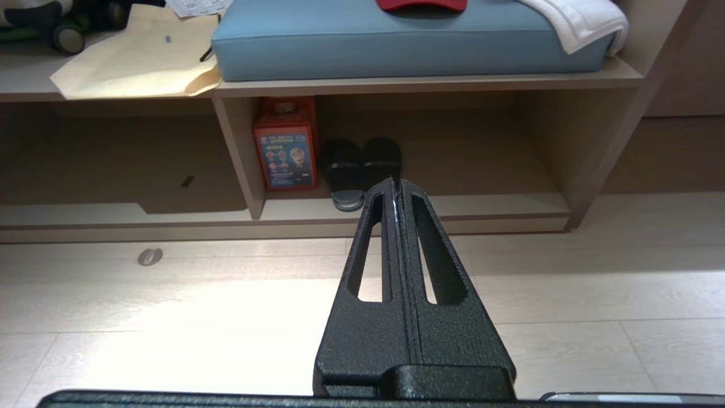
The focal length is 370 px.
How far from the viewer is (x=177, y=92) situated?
24.99 inches

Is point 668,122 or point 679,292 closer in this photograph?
point 679,292

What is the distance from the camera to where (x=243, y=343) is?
0.768 meters

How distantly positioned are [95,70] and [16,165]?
66.9 cm

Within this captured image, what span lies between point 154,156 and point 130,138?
15.1 centimetres

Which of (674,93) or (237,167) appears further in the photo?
(674,93)

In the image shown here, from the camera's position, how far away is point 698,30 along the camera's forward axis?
110.6 cm

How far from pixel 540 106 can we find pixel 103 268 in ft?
4.085

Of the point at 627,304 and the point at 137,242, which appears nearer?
the point at 627,304

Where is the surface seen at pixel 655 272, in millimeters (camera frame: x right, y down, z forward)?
(700, 161, 875)

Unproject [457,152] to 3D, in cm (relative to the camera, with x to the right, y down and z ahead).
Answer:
(27.5, -15.8, 109.0)

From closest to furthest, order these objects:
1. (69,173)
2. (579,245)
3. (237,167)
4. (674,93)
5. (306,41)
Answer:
(306,41), (237,167), (579,245), (69,173), (674,93)

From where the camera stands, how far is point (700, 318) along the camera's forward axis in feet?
2.605

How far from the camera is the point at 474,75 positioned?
0.682 meters

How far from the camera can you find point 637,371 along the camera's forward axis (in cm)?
71.7

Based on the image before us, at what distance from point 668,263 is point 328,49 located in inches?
37.01

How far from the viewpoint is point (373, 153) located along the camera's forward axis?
1.037m

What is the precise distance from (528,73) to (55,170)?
1.280 m

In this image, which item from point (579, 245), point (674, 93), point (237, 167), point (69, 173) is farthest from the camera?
point (674, 93)

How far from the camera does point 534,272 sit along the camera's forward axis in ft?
2.895

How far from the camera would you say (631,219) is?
99.0 centimetres

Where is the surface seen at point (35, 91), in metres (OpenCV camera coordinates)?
(-0.596, -0.207, 0.661)

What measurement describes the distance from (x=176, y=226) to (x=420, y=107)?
83.6 centimetres
